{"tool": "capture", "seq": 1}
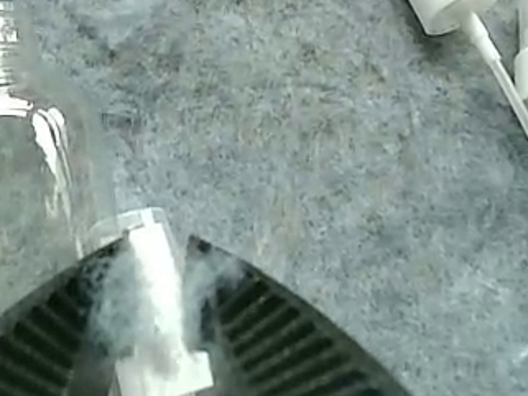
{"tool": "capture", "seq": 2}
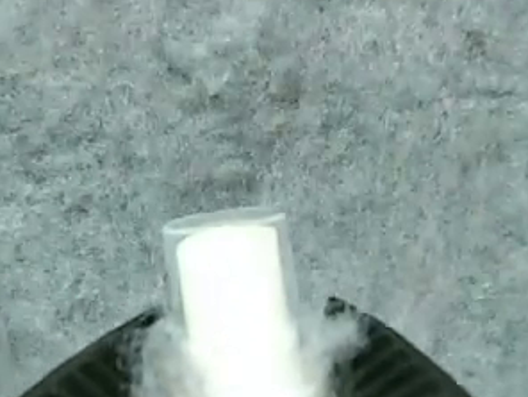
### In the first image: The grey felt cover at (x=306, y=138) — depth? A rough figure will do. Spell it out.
Eight inches

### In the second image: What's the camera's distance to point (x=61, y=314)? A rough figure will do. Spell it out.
Seven inches

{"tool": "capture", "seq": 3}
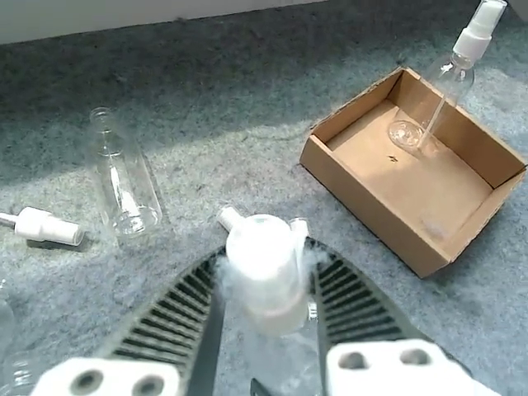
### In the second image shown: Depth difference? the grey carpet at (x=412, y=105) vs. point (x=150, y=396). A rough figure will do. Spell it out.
Two inches

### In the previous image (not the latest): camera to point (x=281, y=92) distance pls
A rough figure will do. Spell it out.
Seven inches

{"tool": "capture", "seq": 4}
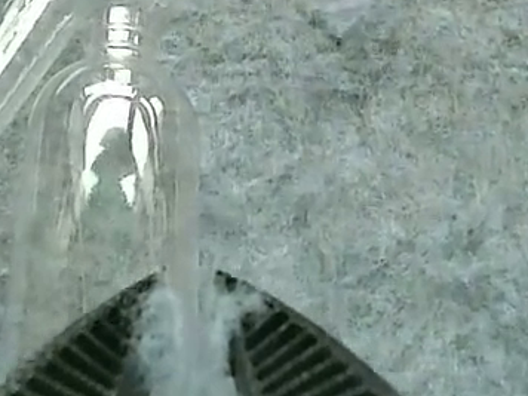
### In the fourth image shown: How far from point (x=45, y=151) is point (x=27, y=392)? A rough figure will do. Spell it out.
Four inches

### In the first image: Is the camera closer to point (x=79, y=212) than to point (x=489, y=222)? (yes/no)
Yes

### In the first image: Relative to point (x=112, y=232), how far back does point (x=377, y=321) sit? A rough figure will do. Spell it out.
One inch

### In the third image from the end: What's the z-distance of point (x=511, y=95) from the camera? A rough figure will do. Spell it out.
Seven inches

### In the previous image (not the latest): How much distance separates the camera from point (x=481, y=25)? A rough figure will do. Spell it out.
Eleven inches

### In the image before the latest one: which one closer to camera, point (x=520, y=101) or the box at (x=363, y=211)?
The box at (x=363, y=211)

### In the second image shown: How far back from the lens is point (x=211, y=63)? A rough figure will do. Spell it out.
Seven inches

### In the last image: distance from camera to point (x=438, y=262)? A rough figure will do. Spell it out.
Seven inches

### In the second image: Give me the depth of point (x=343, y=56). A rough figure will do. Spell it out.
Seven inches

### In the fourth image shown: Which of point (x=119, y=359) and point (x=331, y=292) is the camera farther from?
Point (x=331, y=292)

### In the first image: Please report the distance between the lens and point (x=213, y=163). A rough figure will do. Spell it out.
Eight inches

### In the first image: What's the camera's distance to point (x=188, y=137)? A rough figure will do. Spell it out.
Eight inches

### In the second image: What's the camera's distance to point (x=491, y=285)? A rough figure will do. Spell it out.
Seven inches

